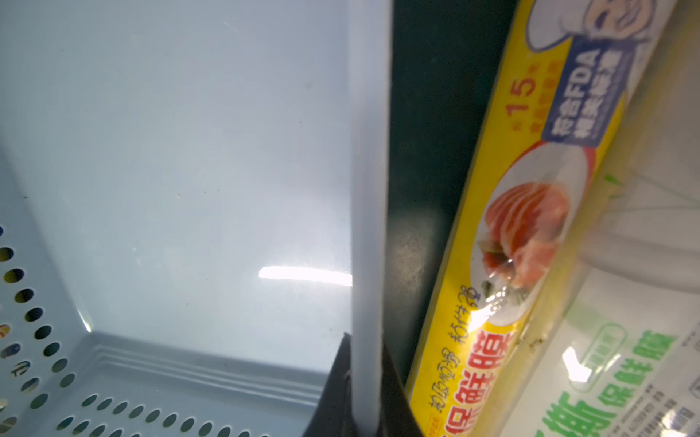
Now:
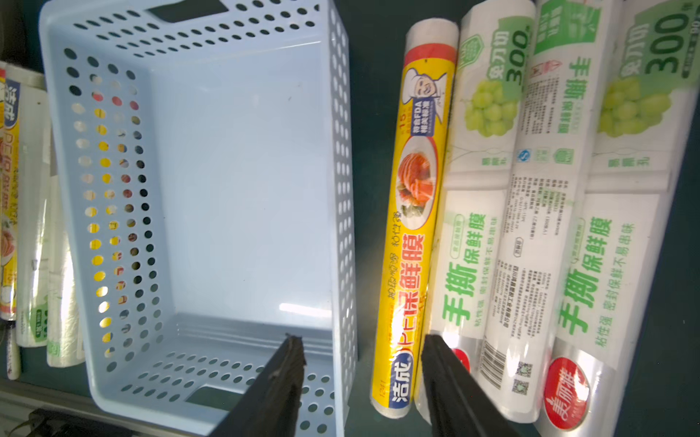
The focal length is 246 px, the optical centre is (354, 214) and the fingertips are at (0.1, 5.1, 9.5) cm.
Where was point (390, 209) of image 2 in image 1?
[452, 273]
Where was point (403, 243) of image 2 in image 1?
[476, 343]
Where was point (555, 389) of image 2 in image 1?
out of view
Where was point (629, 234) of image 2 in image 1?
out of view
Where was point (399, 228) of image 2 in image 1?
[469, 316]
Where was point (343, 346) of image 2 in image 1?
out of view
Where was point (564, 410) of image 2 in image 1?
out of view
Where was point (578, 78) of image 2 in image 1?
out of view
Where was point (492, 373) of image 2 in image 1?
out of view
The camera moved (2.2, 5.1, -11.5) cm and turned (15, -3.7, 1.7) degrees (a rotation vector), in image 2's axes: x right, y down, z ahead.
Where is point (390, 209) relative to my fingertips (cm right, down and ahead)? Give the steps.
In image 1: (452, 273)
Lens distortion: small
Without the rotation = (452, 273) rotated by (-15, 3.7, -1.7) degrees = (486, 347)
Parallax in y = 347 - 209 = 138 px
Pixels from centre = 347 - 214 = 133 px
Depth = (focal length * move down - pixels from centre * move ahead) / parallax = (246 * 5.1 - 133 * (-11.5)) / 138 = (1254.6 - (-1529.5)) / 138 = 2784.1 / 138 = 20.2 cm
Right of the camera = (x - centre x) * depth / focal length = (390 - 354) * 20.2 / 246 = 3.0 cm
Down from the camera = (y - centre y) * depth / focal length = (209 - 214) * 20.2 / 246 = -0.4 cm
From the fingertips = (right, down, depth) - fingertips = (3.0, -0.4, 20.2) - (0.1, 5.1, 9.5) = (2.9, -5.5, 10.7) cm
Would closing now pinch that exact spot? no
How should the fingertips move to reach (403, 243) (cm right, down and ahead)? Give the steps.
In image 1: (476, 343)
Lens distortion: small
Without the rotation = (476, 343) rotated by (-15, 3.7, -1.7) degrees = (531, 444)
Parallax in y = 444 - 243 = 201 px
Pixels from centre = 444 - 214 = 230 px
Depth = (focal length * move down - pixels from centre * move ahead) / parallax = (246 * 5.1 - 230 * (-11.5)) / 201 = (1254.6 - (-2645)) / 201 = 3899.6 / 201 = 19.4 cm
Right of the camera ≈ 3.9 cm
Down from the camera ≈ 2.1 cm
From the fingertips = (right, down, depth) - fingertips = (3.9, 2.1, 19.4) - (0.1, 5.1, 9.5) = (3.8, -3.0, 9.9) cm
Would closing now pinch that exact spot? no
